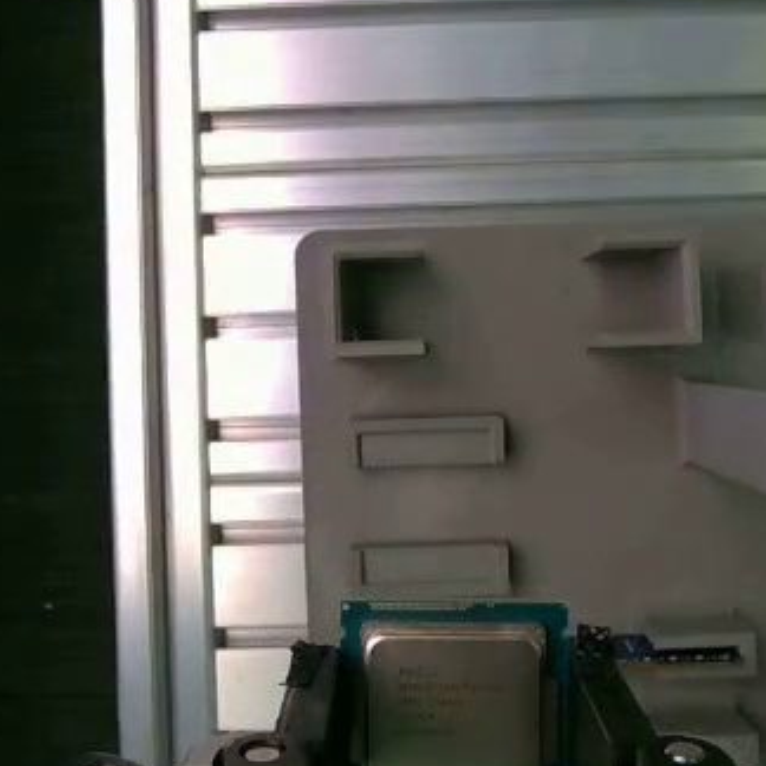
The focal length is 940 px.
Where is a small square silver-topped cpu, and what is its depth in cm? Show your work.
Location: (455, 689)
Edges: (365, 723), (540, 723)
Size in the image = 540 - 365 = 175 px
True size ~ 2.8 cm
Distance from the camera = focal length * true size / size in the image = 940 * 2.8 / 175 = 15.0 cm
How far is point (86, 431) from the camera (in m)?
1.205
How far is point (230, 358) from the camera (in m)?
0.362
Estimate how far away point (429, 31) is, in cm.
36.3
